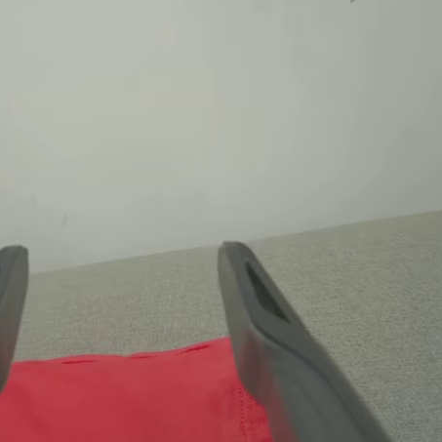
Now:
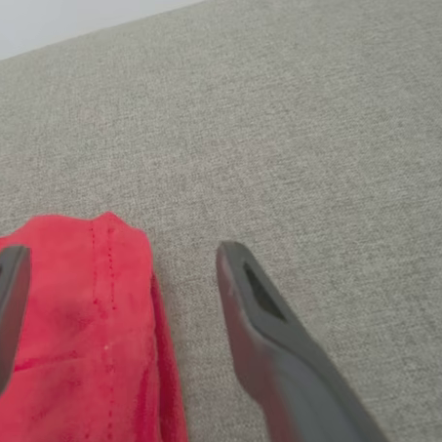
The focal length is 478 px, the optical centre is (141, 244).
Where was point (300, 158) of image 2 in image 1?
[372, 383]
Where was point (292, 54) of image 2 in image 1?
[358, 299]
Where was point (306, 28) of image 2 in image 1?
[367, 279]
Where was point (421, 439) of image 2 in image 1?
out of view
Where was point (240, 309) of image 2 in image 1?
on the gripper
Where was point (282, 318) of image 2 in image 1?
on the gripper
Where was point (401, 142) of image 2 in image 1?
out of view
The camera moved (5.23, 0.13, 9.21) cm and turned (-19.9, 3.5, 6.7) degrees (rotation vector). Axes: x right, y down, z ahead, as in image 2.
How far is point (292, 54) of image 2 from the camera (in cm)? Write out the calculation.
Match in image 1: (358, 299)
Lens distortion: small
Without the rotation = (358, 299) rotated by (19.9, -3.5, -6.7) degrees = (324, 107)
Shift in y = 107 - 54 = 53 px
Pixels from centre = 107 - 244 = -137 px
Depth = (focal length * move down - pixels from centre * move ahead) / shift = (478 * 0.13 - (-137) * 9.21) / 53 = (62.14 - (-1261.77)) / 53 = 1323.91 / 53 = 25.0 cm
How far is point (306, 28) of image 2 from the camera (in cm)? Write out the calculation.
Match in image 1: (367, 279)
Lens distortion: small
Without the rotation = (367, 279) rotated by (19.9, -3.5, -6.7) degrees = (334, 85)
Shift in y = 85 - 28 = 57 px
Pixels from centre = 85 - 244 = -159 px
Depth = (focal length * move down - pixels from centre * move ahead) / shift = (478 * 0.13 - (-159) * 9.21) / 57 = (62.14 - (-1464.39)) / 57 = 1526.53 / 57 = 26.8 cm
